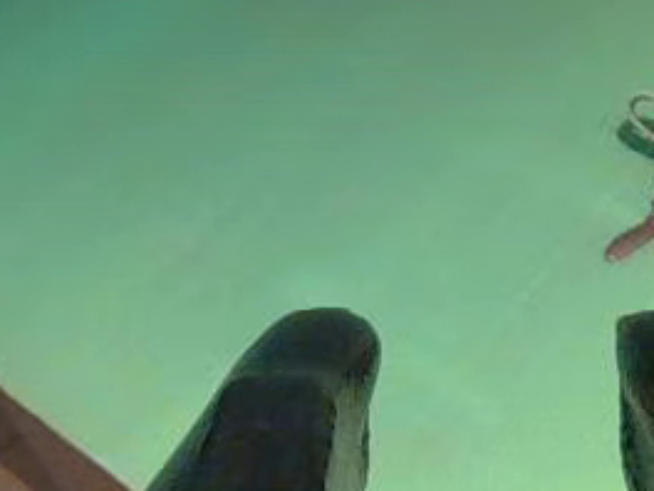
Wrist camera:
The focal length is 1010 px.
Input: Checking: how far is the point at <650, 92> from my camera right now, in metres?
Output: 0.393 m
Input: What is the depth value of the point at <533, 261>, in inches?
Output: 13.4 in
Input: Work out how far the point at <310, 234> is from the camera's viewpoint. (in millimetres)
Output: 366 mm
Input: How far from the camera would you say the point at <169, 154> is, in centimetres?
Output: 40.9 cm
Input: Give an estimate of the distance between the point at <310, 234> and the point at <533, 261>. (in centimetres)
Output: 8.1 cm
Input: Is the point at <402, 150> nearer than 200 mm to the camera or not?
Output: nope
